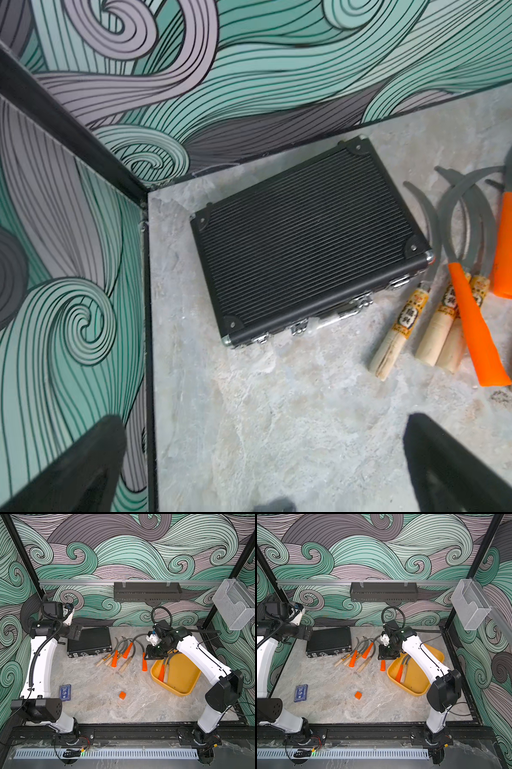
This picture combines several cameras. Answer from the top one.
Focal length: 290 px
(1) How much farther forward along the gripper's axis is the black case near (306, 245) than the fingertips in inches? Digits only.
Solution: 12.0
(2) How much lateral travel brings the tool tip in line with the black case near (306, 245) in inches? Digits only. Count right as positive.
Solution: 2.4
